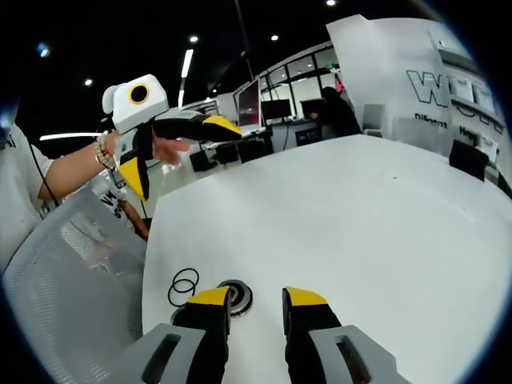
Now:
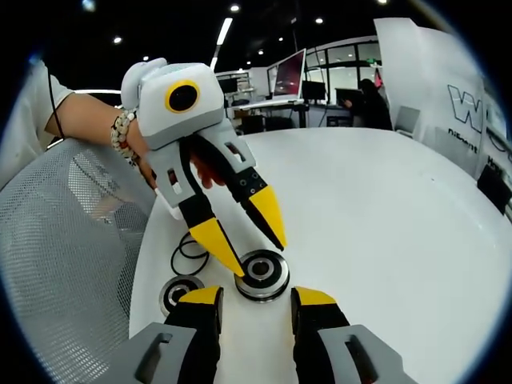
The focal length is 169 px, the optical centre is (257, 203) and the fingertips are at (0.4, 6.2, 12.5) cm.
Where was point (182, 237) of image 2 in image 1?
[174, 277]
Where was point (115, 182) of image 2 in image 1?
[105, 231]
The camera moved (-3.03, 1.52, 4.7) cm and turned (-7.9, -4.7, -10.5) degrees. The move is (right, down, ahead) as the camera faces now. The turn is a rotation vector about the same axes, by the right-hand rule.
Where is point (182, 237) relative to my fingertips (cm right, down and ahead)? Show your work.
Same point in image 1: (174, 277)
Lens distortion: too large to triangulate
Depth ≈ 17.5 cm
Right of the camera ≈ -8.5 cm
Down from the camera ≈ 3.8 cm
Offset = (right, down, depth) − fingertips = (-8.5, 3.8, 17.5) − (0.4, 6.2, 12.5) = (-8.9, -2.4, 5.0) cm
Between the fingers? no
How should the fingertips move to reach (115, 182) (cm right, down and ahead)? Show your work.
Same point in image 1: (105, 231)
Lens distortion: too large to triangulate
Depth ≈ 20.5 cm
Right of the camera ≈ -23.5 cm
Down from the camera ≈ -3.4 cm
Offset = (right, down, depth) − fingertips = (-23.5, -3.4, 20.5) − (0.4, 6.2, 12.5) = (-23.9, -9.6, 8.0) cm
Between the fingers? no
